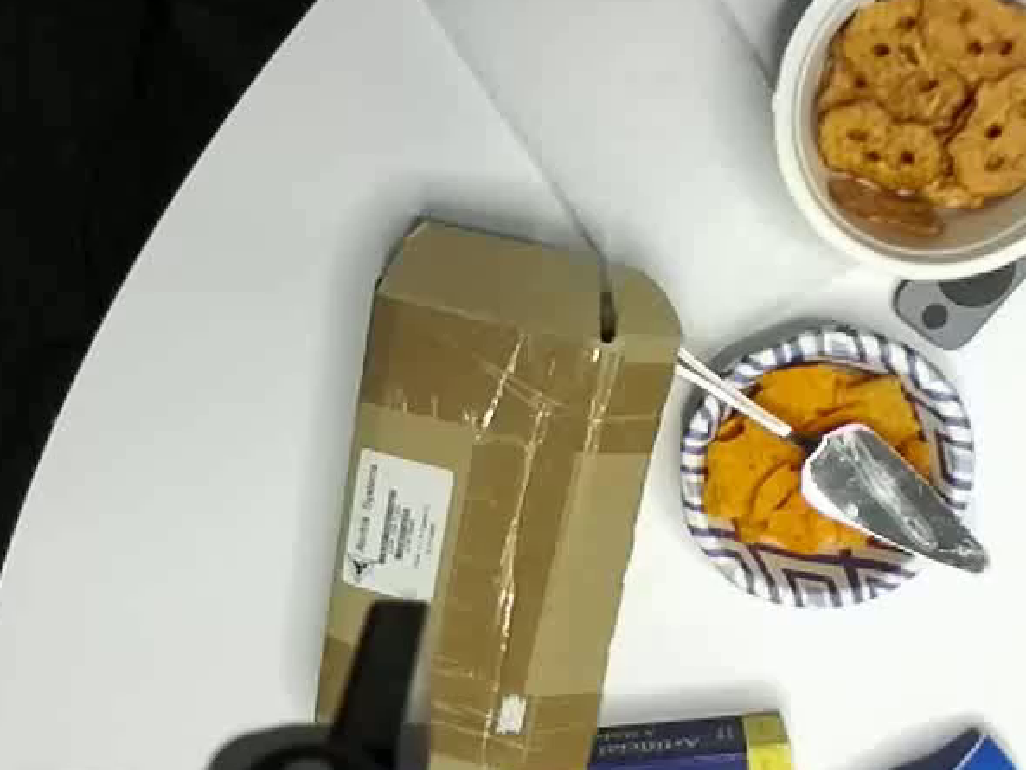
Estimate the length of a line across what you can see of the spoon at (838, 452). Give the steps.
Real size: about 4.5 cm
Edges: (802, 491), (863, 425)
Apparent size = sqrt((863 - 802)^2 + (491 - 425)^2) = 90 px
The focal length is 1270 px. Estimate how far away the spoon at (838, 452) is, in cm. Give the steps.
Depth = focal length * real size / apparent size = 1270 * 4.5 / 90 = 63.5 cm
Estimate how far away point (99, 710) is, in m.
0.764
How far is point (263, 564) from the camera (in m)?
0.726
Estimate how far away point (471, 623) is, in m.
0.665
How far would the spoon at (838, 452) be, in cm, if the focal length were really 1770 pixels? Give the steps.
Depth = focal length * real size / apparent size = 1770 * 4.5 / 90 = 88.5 cm
